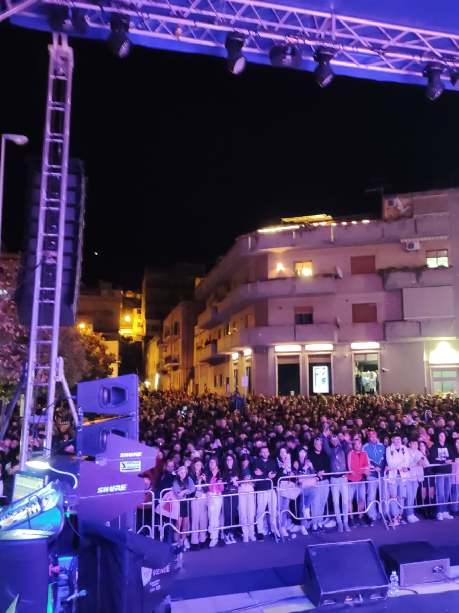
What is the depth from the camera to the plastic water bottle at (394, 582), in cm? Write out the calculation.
Edge pixels: (395, 571), (392, 596)
Physical span across the line of sight ≈ 29.0 cm
Span in pixels = √((395 − 392)² + (596 − 571)²) = 25 px
Focal length ≈ 550 px
Depth = focal length × physical span / span in pixels = 550 × 29.0 / 25 = 638.0 cm
